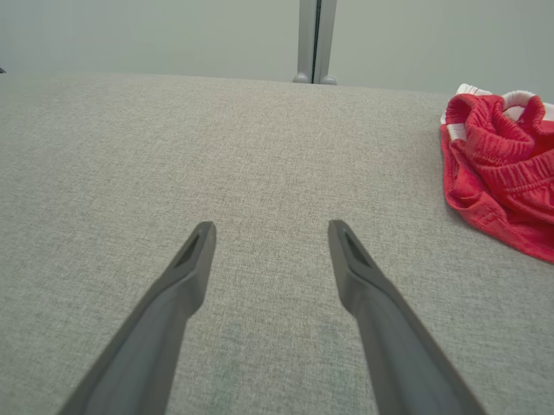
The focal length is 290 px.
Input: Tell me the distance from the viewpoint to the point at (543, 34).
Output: around 0.559 m
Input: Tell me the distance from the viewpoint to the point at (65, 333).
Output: around 0.144 m
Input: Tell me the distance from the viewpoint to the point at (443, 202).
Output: around 0.207 m
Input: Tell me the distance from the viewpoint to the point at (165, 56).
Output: around 0.732 m
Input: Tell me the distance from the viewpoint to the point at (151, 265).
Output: around 0.169 m
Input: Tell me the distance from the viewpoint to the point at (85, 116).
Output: around 0.291 m
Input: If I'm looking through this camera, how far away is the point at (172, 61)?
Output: around 0.738 m
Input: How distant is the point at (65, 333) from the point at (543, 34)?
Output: around 0.871 m
